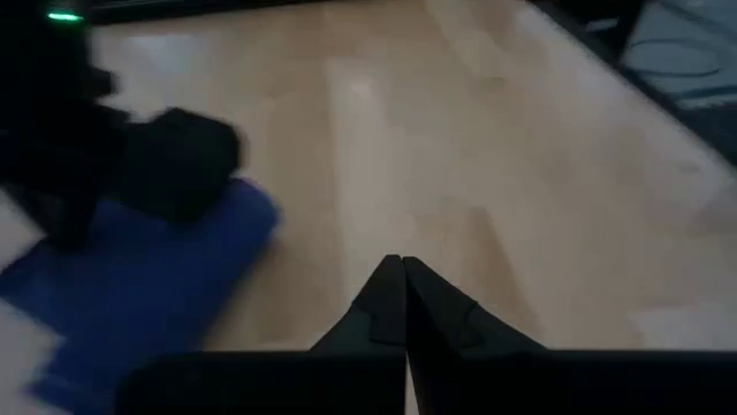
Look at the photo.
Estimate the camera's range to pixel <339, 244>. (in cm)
21.1 centimetres
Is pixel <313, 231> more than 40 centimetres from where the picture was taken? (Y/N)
N
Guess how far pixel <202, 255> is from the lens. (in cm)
20.0 centimetres
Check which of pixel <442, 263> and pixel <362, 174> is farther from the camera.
pixel <362, 174>
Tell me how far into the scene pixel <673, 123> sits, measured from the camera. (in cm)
27.2 centimetres
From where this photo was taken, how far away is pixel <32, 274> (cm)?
19.5 centimetres
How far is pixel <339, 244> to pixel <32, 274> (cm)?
16.2 centimetres
